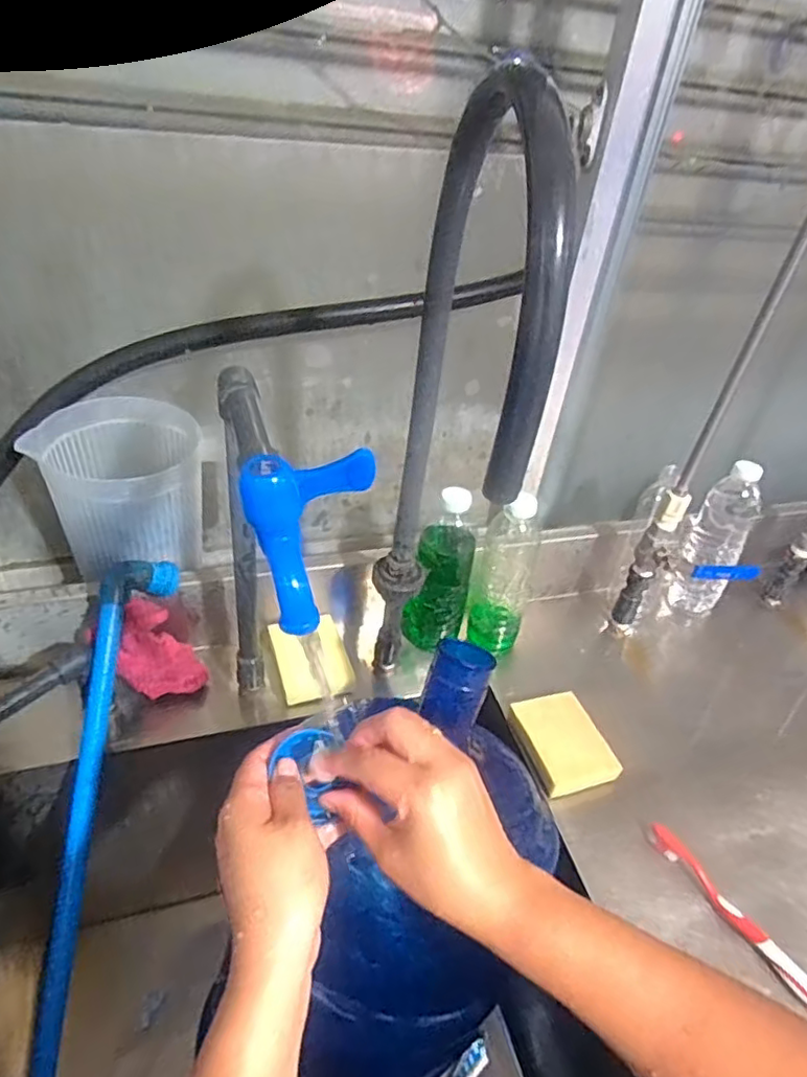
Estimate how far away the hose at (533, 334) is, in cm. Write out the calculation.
Edge pixels: (542, 68), (489, 501)
True span: about 28.8 cm
Span in pixels = sqrt((542 - 489)^2 + (501 - 68)^2) = 436 px
Focal length: about 630 px
Depth = focal length * true span / span in pixels = 630 * 28.8 / 436 = 41.6 cm
